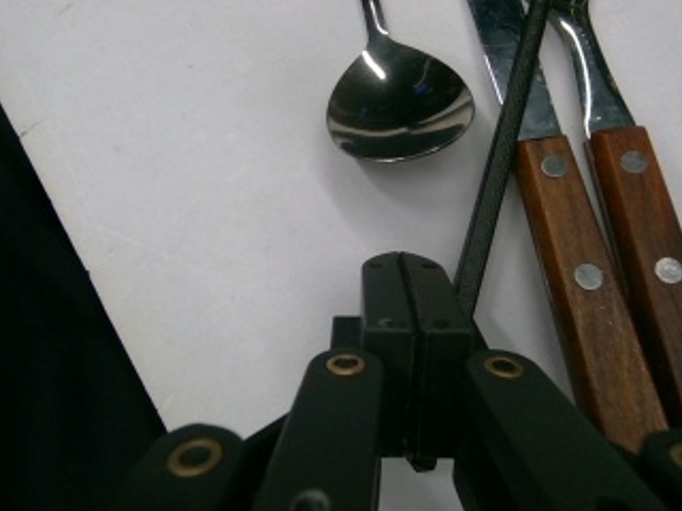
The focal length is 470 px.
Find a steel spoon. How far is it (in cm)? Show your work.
Location: (399, 111)
Opposite edges: (340, 146), (424, 53)
Span in pixels = sqrt((424 - 340)**2 + (146 - 53)**2) = 125 px
True span ~ 3.3 cm
Depth = focal length * true span / span in pixels = 470 * 3.3 / 125 = 12.4 cm
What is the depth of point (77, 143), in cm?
13.3
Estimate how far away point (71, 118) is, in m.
0.136
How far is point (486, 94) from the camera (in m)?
0.126
